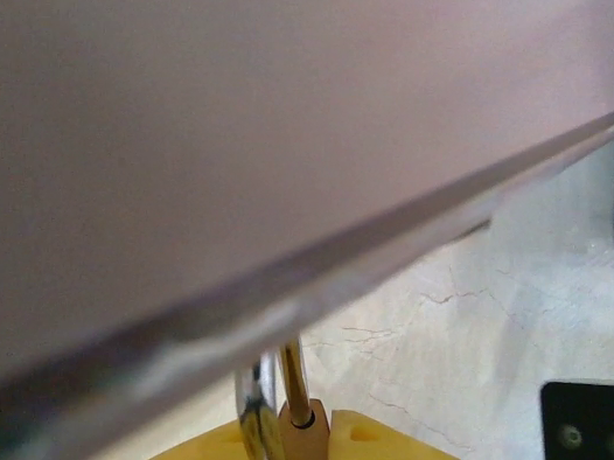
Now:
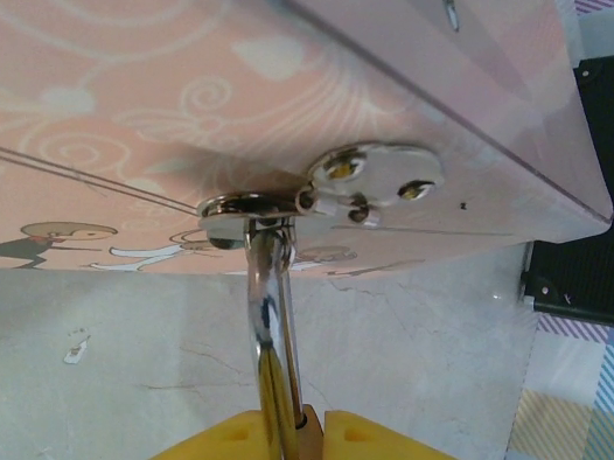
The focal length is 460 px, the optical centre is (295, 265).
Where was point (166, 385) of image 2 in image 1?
out of view
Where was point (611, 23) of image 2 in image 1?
out of view
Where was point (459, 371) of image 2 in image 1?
[571, 345]
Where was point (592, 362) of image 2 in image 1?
out of view
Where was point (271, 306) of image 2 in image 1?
moved
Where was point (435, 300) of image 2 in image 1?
[537, 273]
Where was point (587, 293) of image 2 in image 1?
out of view
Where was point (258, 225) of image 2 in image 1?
moved
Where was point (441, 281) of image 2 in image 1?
[540, 249]
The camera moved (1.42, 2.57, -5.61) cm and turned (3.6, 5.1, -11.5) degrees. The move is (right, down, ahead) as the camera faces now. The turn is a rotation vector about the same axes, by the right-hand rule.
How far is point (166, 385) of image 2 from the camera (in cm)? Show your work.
Match in image 1: out of view, so can't triangulate
Depth ≈ 19.3 cm
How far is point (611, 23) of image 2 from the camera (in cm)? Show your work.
Match in image 1: out of view, so can't triangulate
Depth ≈ 59.9 cm
